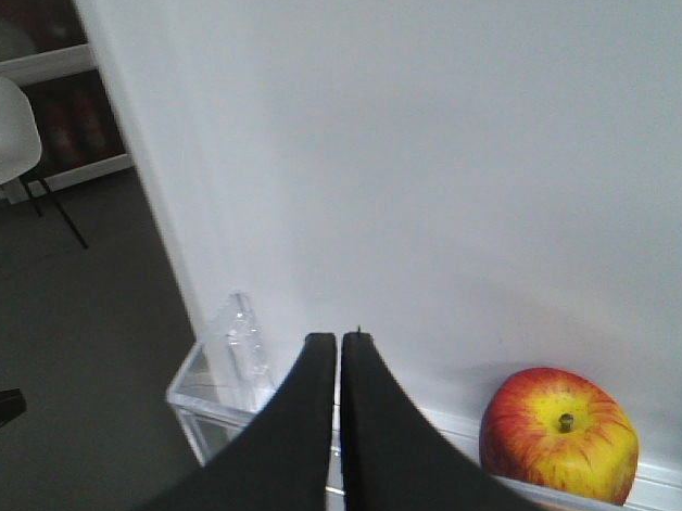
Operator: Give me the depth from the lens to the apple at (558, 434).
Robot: About 248 millimetres.
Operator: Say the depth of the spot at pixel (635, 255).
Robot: 238 millimetres, roughly.
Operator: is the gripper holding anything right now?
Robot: no, it doesn't look like the gripper is holding anything.
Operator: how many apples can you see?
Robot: there's just one apple.
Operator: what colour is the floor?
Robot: dark grey
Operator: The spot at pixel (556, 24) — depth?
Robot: Roughly 194 millimetres from the viewpoint.
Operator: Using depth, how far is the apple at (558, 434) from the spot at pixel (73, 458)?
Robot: roughly 1493 millimetres
